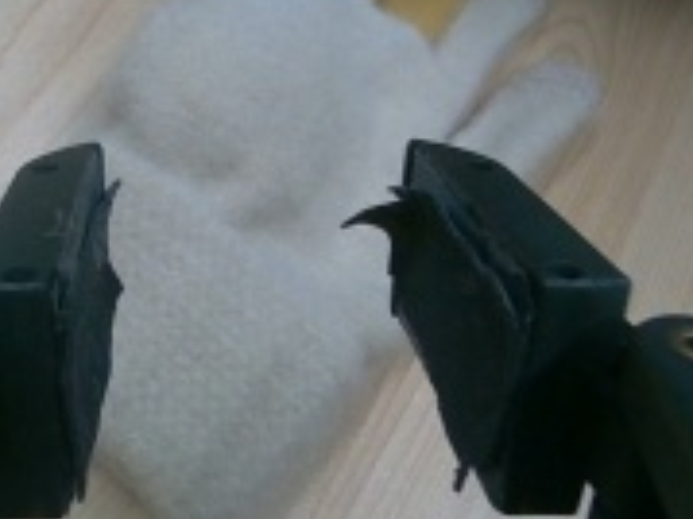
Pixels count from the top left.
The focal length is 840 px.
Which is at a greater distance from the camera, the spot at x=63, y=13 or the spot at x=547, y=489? spot at x=63, y=13
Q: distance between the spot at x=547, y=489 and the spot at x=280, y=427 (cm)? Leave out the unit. 7.7
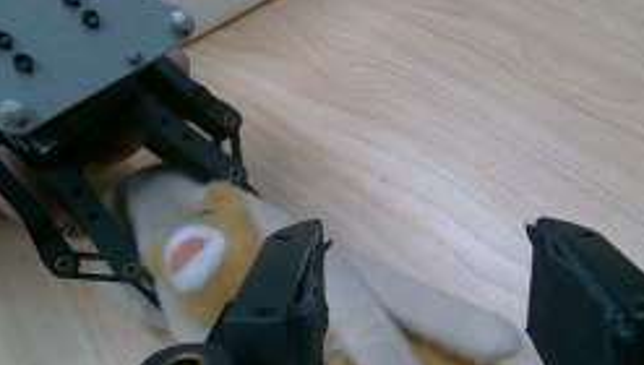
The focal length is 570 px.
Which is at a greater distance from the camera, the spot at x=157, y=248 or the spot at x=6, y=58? spot at x=157, y=248
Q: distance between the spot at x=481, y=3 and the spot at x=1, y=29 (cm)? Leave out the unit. 27.8
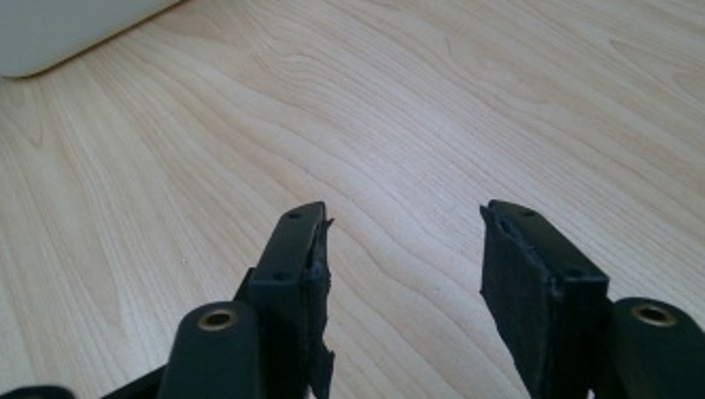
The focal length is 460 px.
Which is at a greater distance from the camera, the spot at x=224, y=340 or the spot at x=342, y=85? spot at x=342, y=85
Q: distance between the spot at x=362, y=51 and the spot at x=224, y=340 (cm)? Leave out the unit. 24.9
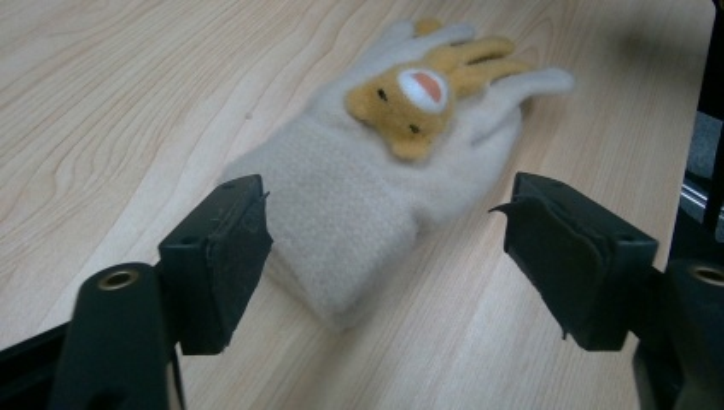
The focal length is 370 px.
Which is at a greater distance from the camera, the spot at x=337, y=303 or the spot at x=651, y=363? spot at x=337, y=303
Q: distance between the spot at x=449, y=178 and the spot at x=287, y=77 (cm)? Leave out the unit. 11.8
